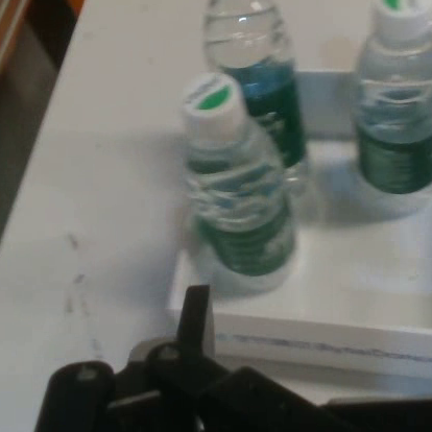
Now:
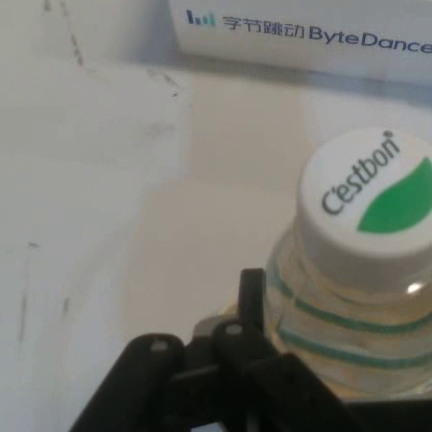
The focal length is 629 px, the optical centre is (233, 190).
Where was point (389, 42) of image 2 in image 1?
[398, 355]
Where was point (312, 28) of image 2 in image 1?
[320, 344]
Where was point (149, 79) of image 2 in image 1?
hidden
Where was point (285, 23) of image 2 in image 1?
[291, 340]
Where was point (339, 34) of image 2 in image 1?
[347, 349]
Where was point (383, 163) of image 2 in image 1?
out of view
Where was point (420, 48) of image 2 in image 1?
[429, 360]
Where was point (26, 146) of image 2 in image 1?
out of view
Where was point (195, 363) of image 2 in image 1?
on the gripper
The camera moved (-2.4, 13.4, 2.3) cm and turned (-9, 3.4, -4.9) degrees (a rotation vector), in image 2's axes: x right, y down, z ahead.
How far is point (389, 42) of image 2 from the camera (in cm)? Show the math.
Same point in image 1: (398, 355)
Lens distortion: small
Without the rotation = (398, 355) rotated by (9, -3.4, 4.9) degrees = (345, 263)
Shift in y = 263 - 42 = 221 px
Pixels from centre = 263 - 190 = 73 px
Depth = (focal length · move down - pixels from centre · move ahead) / shift = (629 · 13.4 - 73 · 2.3) / 221 = (8428.6 - 167.9) / 221 = 8260.7 / 221 = 37.4 cm
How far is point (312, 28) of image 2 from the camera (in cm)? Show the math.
Same point in image 1: (320, 344)
Lens distortion: small
Without the rotation = (320, 344) rotated by (9, -3.4, 4.9) degrees = (272, 247)
Shift in y = 247 - 28 = 219 px
Pixels from centre = 247 - 190 = 57 px
Depth = (focal length · move down - pixels from centre · move ahead) / shift = (629 · 13.4 - 57 · 2.3) / 219 = (8428.6 - 131.1) / 219 = 8297.5 / 219 = 37.9 cm
